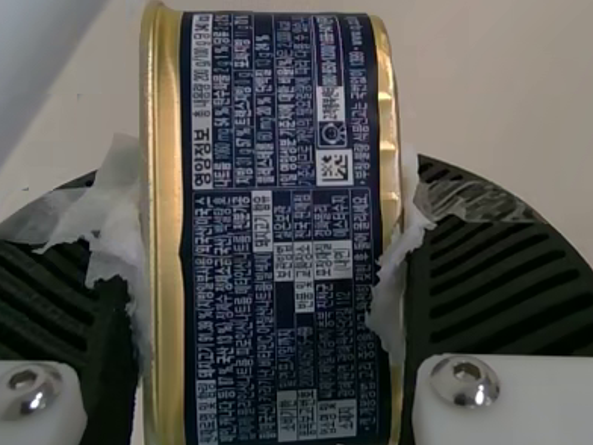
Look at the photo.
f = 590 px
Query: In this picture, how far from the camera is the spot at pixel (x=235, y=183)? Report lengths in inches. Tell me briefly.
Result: The spot at pixel (x=235, y=183) has a depth from the camera of 4.0 in.
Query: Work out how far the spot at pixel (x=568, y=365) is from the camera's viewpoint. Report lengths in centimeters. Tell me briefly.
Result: The spot at pixel (x=568, y=365) sits 6.9 cm from the camera.
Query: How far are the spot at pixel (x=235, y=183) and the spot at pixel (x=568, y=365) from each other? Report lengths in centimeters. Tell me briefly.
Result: Between the spot at pixel (x=235, y=183) and the spot at pixel (x=568, y=365), the distance is 5.7 cm.
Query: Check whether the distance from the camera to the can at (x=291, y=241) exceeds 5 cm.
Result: Yes
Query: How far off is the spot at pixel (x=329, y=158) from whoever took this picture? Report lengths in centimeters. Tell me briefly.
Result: In this image, the depth of the spot at pixel (x=329, y=158) is roughly 10.2 cm.
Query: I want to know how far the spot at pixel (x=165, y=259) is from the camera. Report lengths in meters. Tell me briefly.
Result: The spot at pixel (x=165, y=259) sits 0.100 m from the camera.
